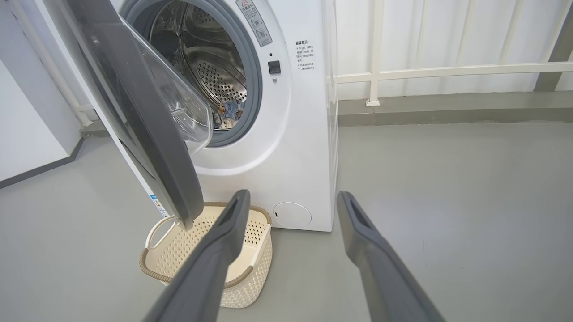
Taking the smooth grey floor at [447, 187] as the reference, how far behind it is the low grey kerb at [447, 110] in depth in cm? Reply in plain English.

The low grey kerb at [447, 110] is 35.1 cm farther back.

